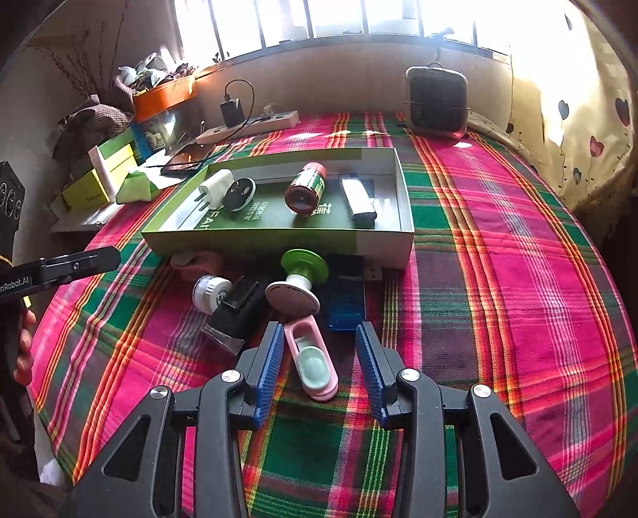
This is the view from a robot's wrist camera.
Give me the direct distance from the green-topped spool at (302, 281) to the pink case at (312, 364). Answer in millimeters.
52 mm
What's the 3D distance the blue block at (345, 295) to the point at (493, 146) in millimeters?
452 mm
The blue block at (345, 295) closer than the pink case at (312, 364)?
no
Give me the direct distance from the point at (165, 256) to the white cap at (210, 293). Answer in millimeters.
110 mm
